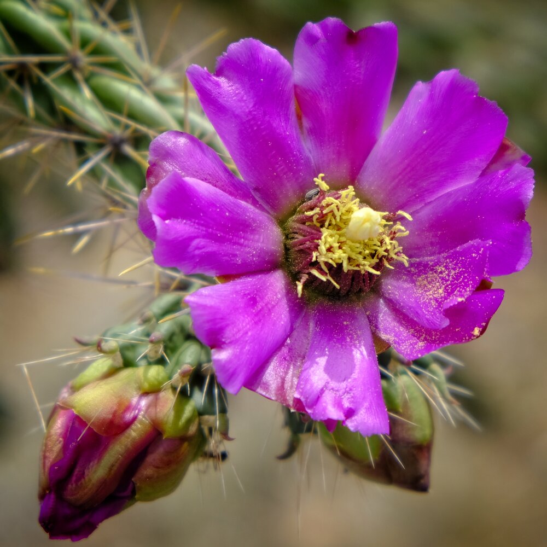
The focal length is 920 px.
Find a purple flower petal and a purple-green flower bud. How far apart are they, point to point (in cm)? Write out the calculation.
Purple flower petal: pixel (257, 121), depth ≈ 15.1 cm
Purple-green flower bud: pixel (114, 447), depth ≈ 14.8 cm
Gap across the image ≈ 5.8 cm
Depth gap = 15.1 − 14.8 = 0.3 cm
Distance = √(gap across the image² + depth gap²) = √(5.8² + 0.3²) = 5.8 cm
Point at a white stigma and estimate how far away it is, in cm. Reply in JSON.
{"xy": [364, 225], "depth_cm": 15.3}
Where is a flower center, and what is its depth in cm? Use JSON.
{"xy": [341, 242], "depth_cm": 15.8}
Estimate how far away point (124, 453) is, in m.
0.149
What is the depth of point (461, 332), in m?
0.147
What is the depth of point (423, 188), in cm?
16.0
